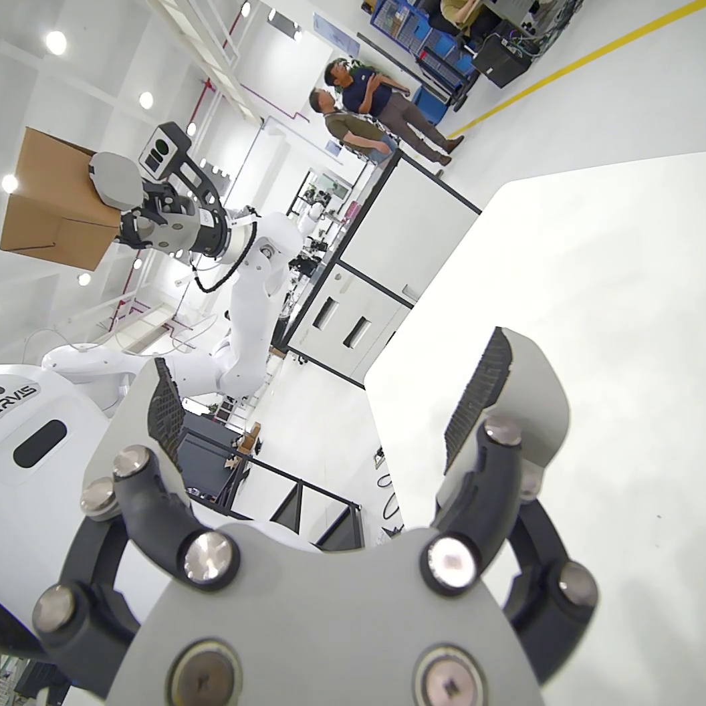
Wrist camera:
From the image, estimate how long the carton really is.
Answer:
About 112 millimeters.
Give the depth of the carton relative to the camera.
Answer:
About 265 millimeters.
